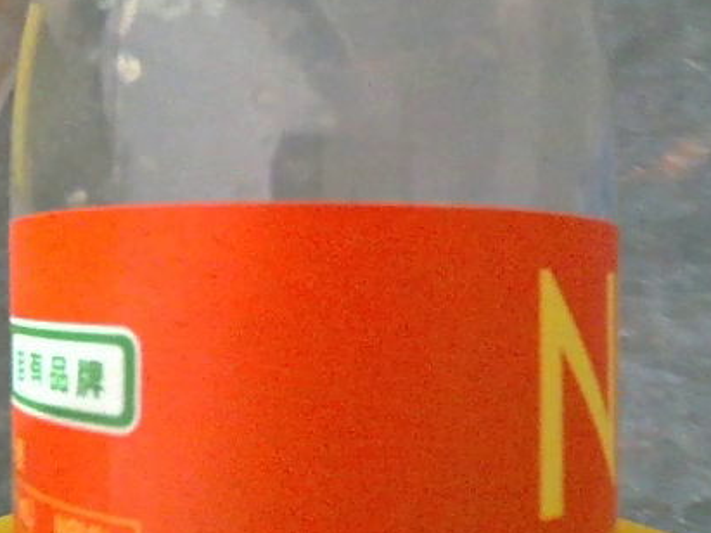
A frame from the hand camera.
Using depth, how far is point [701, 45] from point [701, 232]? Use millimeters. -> Approx. 81 mm.
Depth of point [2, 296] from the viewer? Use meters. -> Approx. 0.470 m.
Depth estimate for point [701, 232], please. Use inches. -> Approx. 9.9 in.
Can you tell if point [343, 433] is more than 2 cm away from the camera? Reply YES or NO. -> YES.
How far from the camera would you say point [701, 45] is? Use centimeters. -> Approx. 27.7 cm.
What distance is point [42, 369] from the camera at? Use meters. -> Approx. 0.050 m.
